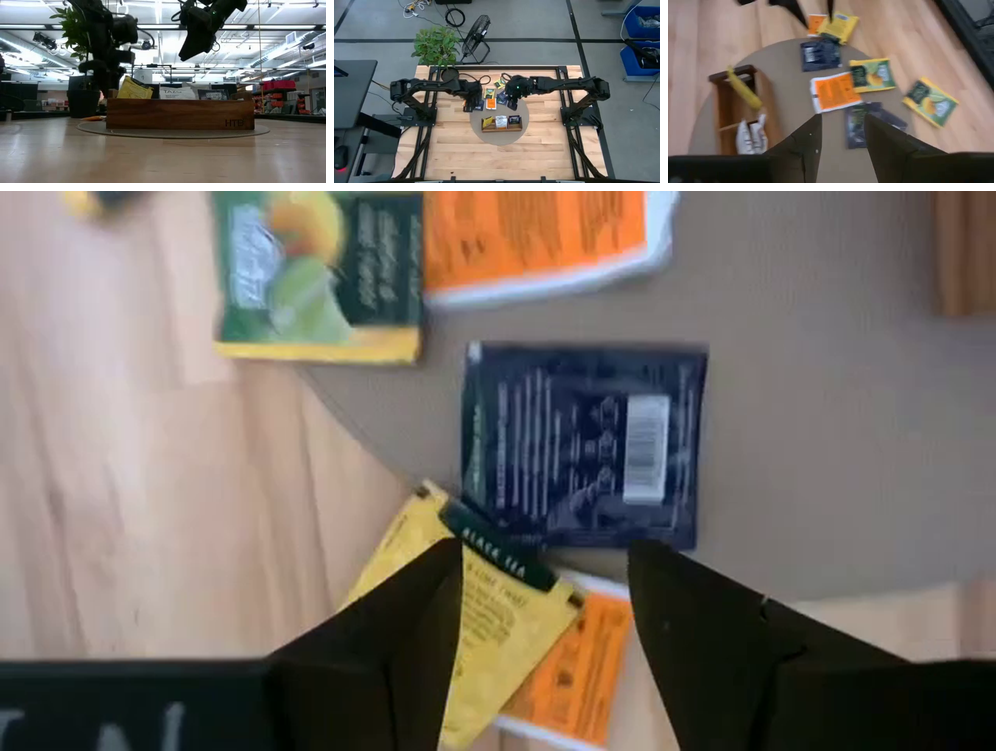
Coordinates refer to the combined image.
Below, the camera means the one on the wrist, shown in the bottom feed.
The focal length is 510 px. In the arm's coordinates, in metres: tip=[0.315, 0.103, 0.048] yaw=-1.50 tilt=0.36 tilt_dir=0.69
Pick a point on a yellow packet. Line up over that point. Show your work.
Yellow packet: pixel (479, 615)
Spot straight below the gripper: (568, 525)
Gap right in the picture ≈ -0.029 m
Gap up in the picture ≈ -0.030 m
Picture right, in the arm's axes = (cos(yaw), sin(yaw)) = (cos(-1.50), sin(-1.50)) = (0.071, -0.997)
Picture up, in the arm's axes = (-sin(yaw), cos(yaw)) = (0.997, 0.071)
Move = gap right × picture right + gap up × picture up = -0.029 × (0.071, -0.997) + (-0.030) × (0.997, 0.071) = (-0.032, 0.027) m
New position = tip + move = (0.315, 0.103) + (-0.032, 0.027) = (0.283, 0.130) m
Length of the move = √((-0.032)² + 0.027²) = 0.042 m
Lined up before moving (within 0.02 m)? 0.042 ≥ 0.02, so no
